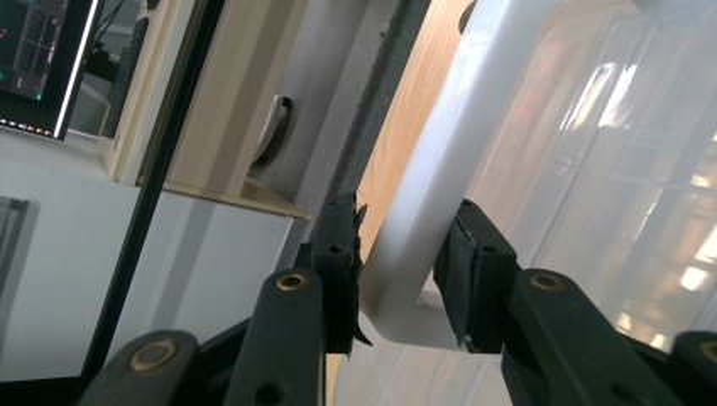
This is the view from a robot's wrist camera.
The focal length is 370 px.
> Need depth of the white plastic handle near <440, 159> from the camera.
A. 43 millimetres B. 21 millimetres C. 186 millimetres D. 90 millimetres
D
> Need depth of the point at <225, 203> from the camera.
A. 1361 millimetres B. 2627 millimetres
A
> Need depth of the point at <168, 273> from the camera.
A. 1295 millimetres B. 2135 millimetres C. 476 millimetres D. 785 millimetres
A
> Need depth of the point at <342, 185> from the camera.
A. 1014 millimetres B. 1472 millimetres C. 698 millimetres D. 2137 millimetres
B
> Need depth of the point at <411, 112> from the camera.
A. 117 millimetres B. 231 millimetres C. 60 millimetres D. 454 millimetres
D
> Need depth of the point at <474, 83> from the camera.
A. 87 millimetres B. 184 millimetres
A
